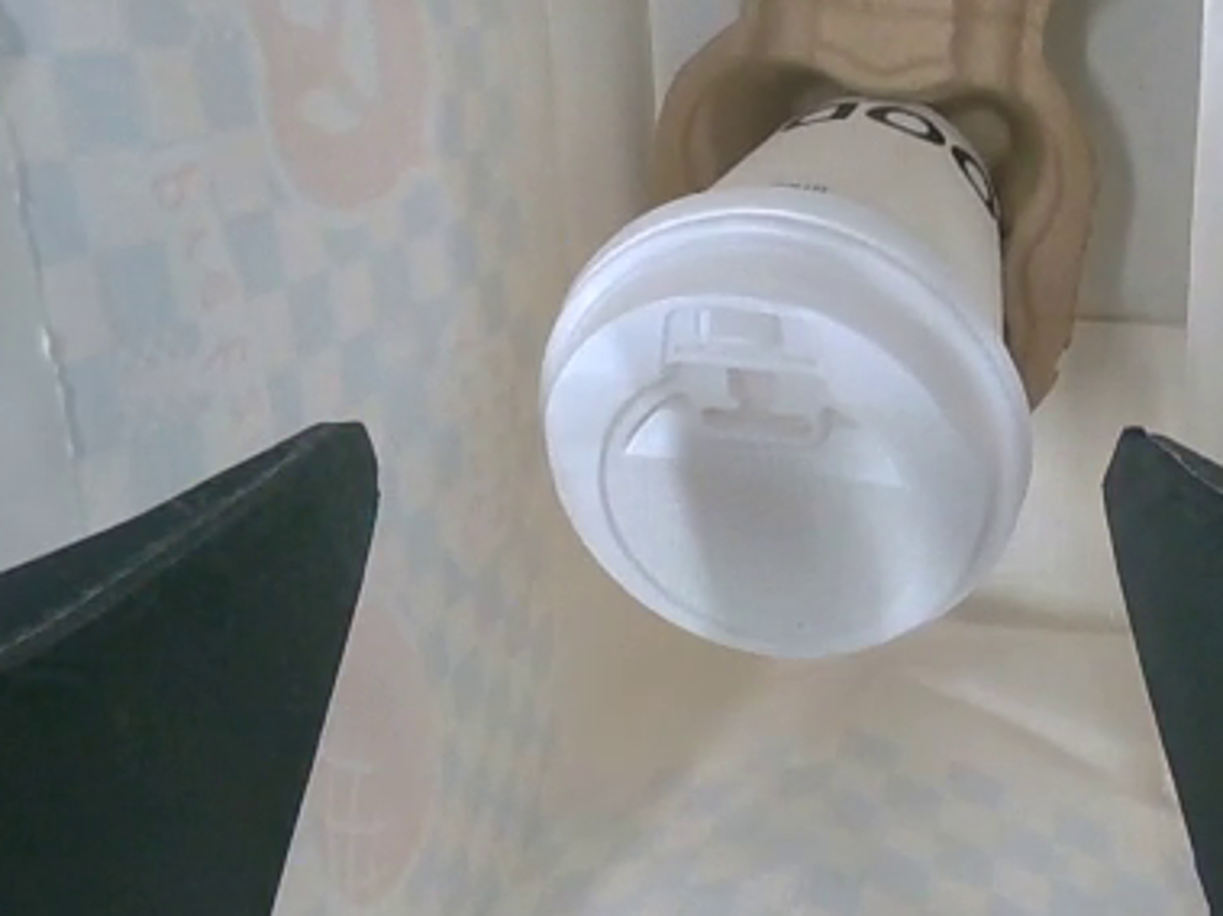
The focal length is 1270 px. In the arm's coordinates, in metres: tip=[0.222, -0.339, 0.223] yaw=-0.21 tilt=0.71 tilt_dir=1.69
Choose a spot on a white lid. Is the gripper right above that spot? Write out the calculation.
White lid: pixel (782, 408)
Going straight down, the gripper lands at: (840, 352)
Offset right in the picture ≈ -0.010 m
Offset up in the picture ≈ -0.011 m
Picture right, in the arm's axes = (cos(yaw), sin(yaw)) = (cos(-0.21), sin(-0.21)) = (0.978, -0.208)
Picture up, in the arm's axes = (-sin(yaw), cos(yaw)) = (0.208, 0.978)
Move = offset right × picture right + offset up × picture up = -0.010 × (0.978, -0.208) + (-0.011) × (0.208, 0.978) = (-0.012, -0.009) m
Goal = tip + move = (0.222, -0.339) + (-0.012, -0.009) = (0.210, -0.348) m
Length of the move = √((-0.012)² + (-0.009)²) = 0.015 m
Lined up (within 0.02 m)? 0.015 < 0.02, so yes
